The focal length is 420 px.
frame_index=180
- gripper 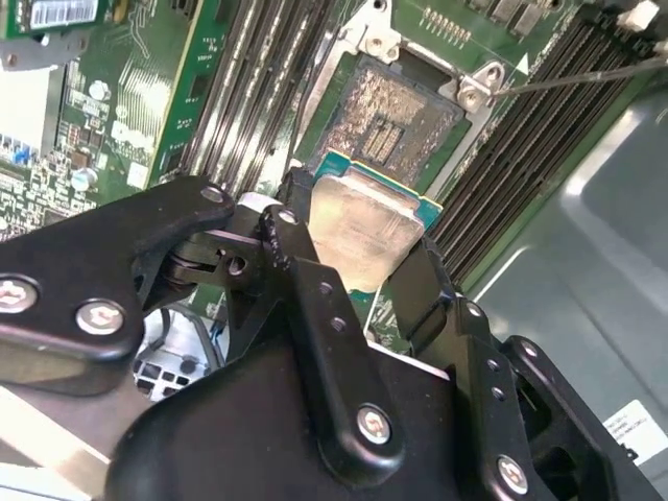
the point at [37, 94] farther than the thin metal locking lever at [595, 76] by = 4.5 centimeters
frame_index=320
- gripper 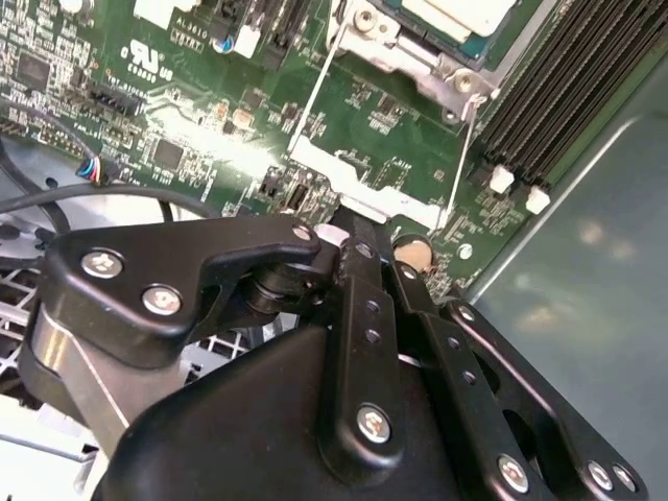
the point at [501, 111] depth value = 17.3 centimeters
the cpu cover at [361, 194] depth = 13.9 centimeters
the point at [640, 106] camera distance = 16.9 centimeters
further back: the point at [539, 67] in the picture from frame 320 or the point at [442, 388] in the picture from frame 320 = the point at [539, 67] in the picture from frame 320
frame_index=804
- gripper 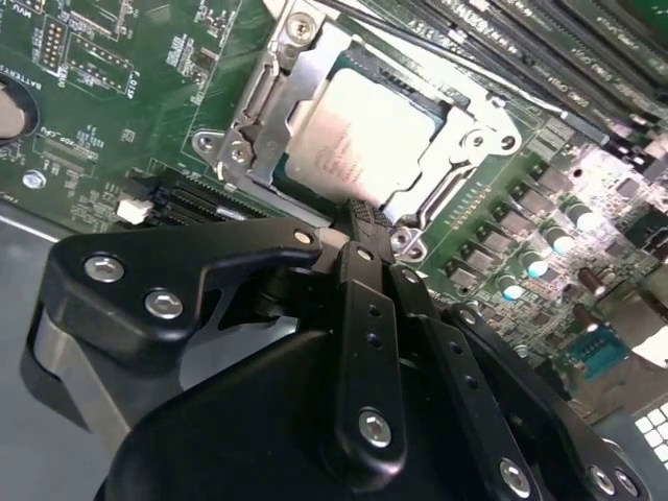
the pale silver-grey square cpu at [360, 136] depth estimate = 14.0 centimeters
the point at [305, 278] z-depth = 10.8 centimeters
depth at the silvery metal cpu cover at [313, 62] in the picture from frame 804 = 12.8 centimeters
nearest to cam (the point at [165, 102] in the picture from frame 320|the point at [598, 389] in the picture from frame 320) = the point at [165, 102] in the picture from frame 320
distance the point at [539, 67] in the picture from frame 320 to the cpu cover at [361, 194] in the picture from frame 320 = 9.6 centimeters
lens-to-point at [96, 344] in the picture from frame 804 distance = 6.7 centimeters
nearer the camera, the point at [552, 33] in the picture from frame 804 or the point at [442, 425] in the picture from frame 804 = the point at [442, 425] in the picture from frame 804
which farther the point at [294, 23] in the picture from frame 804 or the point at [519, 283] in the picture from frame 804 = the point at [519, 283] in the picture from frame 804
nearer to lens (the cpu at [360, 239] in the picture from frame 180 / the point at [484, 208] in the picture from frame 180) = the cpu at [360, 239] in the picture from frame 180
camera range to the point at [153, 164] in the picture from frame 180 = 16.2 centimeters
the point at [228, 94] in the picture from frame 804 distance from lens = 14.1 centimeters
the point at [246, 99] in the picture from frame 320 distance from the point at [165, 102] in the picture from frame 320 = 3.4 centimeters
